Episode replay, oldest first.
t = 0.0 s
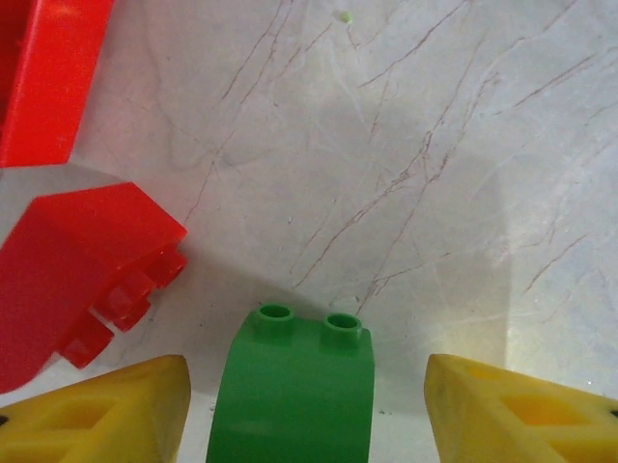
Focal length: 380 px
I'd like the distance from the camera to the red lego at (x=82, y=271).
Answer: 6.7 cm.
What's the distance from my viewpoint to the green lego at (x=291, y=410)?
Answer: 7.4 cm.
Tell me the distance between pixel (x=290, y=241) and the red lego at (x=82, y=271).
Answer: 4.5 cm.
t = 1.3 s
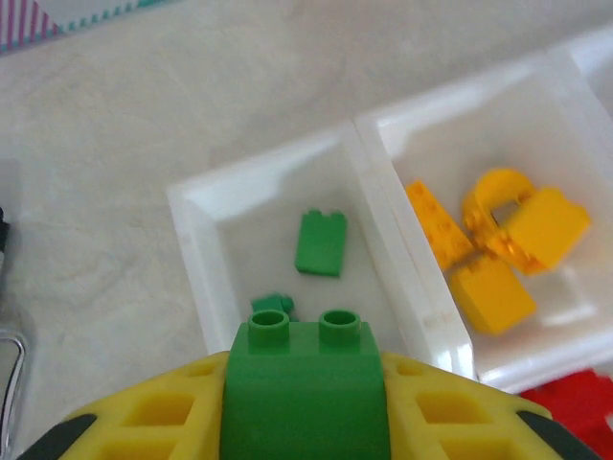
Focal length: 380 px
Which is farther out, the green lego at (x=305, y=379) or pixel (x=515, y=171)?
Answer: Pixel (x=515, y=171).
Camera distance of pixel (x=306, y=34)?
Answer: 33.6 cm.
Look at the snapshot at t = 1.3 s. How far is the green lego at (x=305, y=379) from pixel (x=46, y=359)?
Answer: 30.1 cm.
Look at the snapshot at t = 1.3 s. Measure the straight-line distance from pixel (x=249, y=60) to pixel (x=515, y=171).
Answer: 23.7 cm.
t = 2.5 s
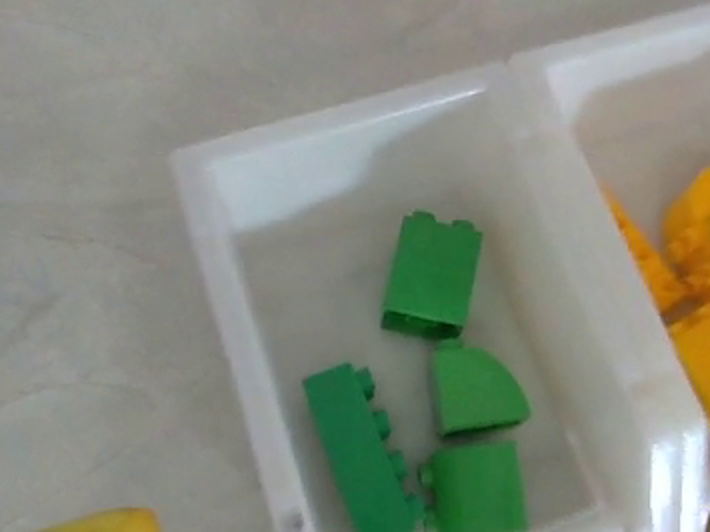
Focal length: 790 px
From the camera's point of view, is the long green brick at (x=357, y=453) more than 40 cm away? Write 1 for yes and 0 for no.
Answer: 0
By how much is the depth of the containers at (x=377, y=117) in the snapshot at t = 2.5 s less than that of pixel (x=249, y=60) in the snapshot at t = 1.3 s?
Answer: 6.9 cm.
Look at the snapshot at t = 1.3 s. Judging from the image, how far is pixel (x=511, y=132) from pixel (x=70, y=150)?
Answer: 35.9 cm.
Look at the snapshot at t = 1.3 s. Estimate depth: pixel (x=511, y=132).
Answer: 25.5 cm.
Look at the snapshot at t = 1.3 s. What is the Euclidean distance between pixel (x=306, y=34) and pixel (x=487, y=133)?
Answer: 17.9 cm.
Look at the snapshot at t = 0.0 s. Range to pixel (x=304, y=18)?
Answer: 8.2 cm.
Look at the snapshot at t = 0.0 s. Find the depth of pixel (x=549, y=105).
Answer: 8.1 cm.
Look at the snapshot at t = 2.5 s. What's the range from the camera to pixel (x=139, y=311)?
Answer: 32.5 cm.
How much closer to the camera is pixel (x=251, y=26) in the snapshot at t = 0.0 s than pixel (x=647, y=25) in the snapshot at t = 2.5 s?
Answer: 19.5 cm.
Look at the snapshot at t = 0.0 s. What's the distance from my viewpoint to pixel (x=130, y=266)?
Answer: 7.2 cm.
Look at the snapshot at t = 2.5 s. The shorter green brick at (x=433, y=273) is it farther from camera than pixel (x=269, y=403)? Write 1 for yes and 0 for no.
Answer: 1
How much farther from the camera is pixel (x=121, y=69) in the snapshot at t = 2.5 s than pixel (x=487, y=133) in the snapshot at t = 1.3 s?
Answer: 8.7 cm.
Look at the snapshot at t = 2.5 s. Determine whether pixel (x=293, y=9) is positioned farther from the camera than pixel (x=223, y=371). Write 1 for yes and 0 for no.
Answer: 1
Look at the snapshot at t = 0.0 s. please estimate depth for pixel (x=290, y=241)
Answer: 9.4 cm.
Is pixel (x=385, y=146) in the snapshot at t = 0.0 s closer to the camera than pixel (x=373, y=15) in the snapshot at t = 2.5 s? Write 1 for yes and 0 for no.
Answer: 1
